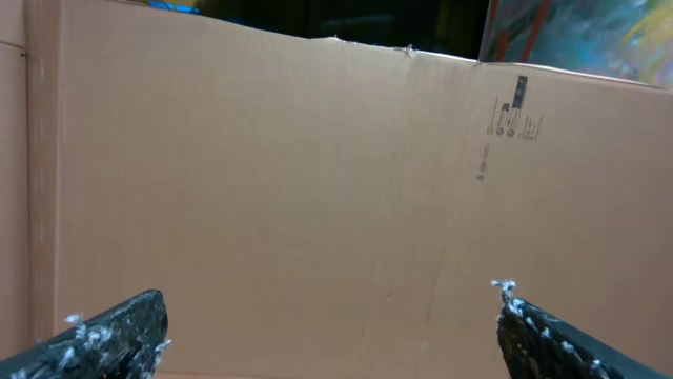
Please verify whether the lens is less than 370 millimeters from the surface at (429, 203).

No.

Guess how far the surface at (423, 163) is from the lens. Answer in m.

About 0.723 meters.

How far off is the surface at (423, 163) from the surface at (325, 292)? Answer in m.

Somewhere around 0.354 meters.

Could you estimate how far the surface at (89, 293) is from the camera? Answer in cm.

I'd estimate 72.5 centimeters.

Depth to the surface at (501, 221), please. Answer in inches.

29.9 inches.

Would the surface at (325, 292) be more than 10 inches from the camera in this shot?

Yes.

